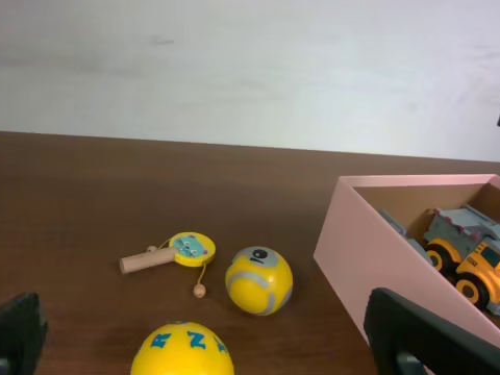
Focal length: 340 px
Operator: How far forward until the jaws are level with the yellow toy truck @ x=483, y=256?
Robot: It's 6.9 in.
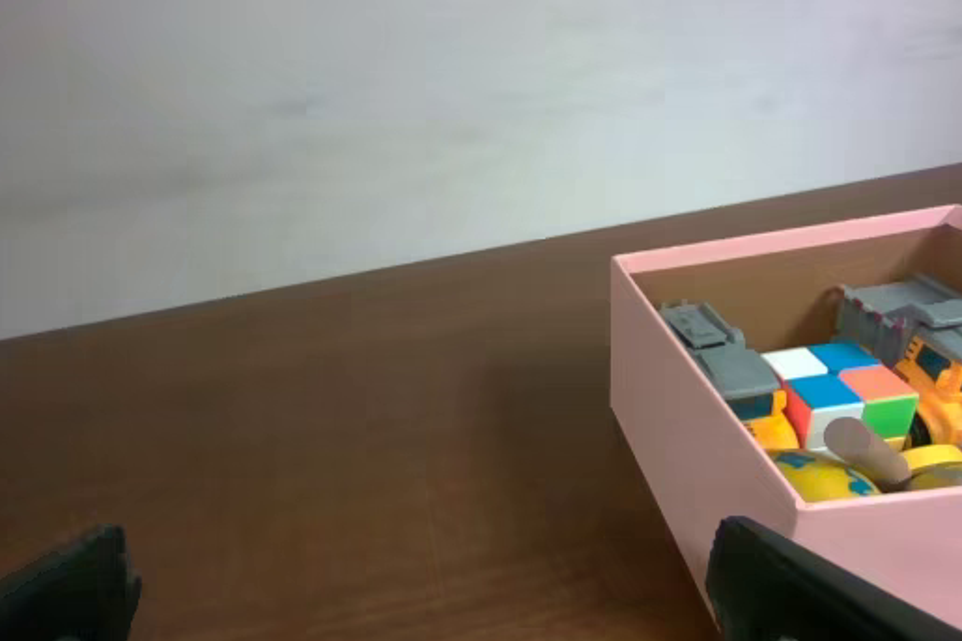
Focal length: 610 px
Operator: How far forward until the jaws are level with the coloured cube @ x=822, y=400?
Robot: It's 6.8 in.
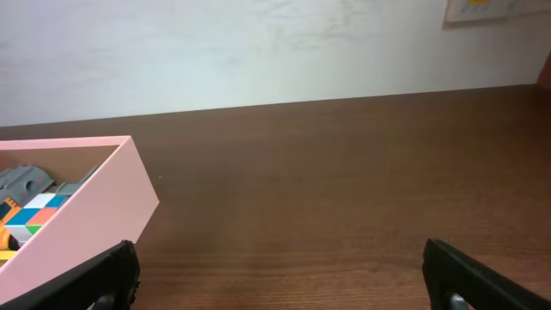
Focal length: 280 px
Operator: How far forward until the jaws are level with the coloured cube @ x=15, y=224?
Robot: It's 6.1 in.
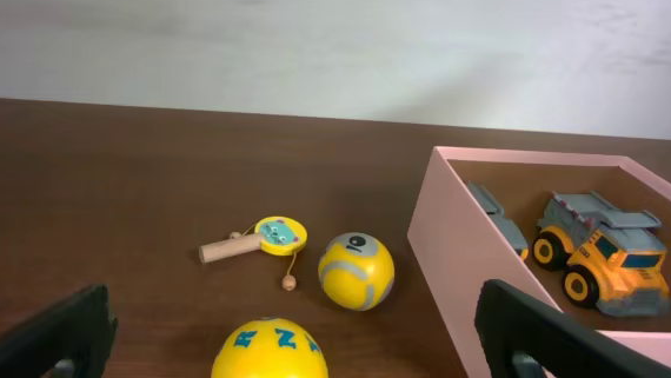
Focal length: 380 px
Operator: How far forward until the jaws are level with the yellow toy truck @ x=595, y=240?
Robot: It's 7.1 in.
